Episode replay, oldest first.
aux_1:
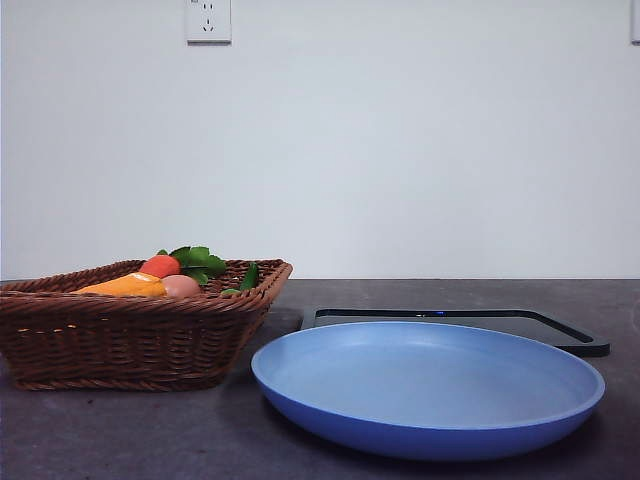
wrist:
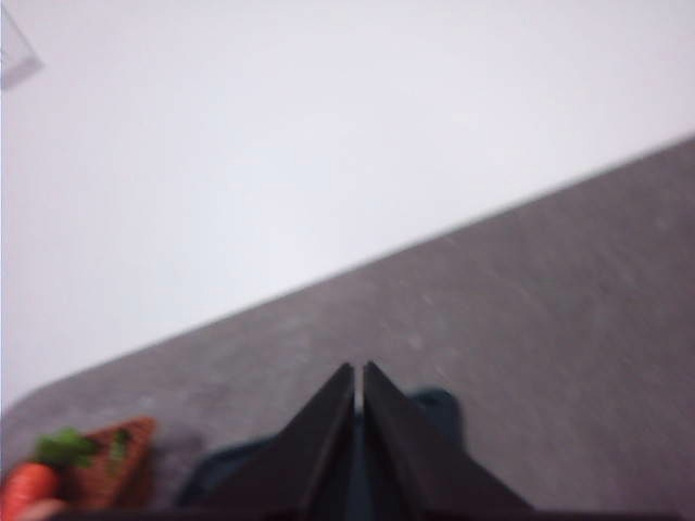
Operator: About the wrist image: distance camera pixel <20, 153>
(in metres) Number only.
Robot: 0.784
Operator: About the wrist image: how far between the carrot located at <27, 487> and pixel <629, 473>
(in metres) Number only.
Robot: 0.521
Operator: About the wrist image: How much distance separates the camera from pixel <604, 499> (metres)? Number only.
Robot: 0.284
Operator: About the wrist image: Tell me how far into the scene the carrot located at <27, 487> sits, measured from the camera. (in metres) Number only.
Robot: 0.472
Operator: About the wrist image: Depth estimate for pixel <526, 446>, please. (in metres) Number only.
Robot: 0.341
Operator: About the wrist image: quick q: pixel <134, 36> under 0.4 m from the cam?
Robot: no
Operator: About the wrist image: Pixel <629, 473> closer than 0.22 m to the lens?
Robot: no
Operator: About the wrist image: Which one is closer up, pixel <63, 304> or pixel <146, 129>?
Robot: pixel <146, 129>
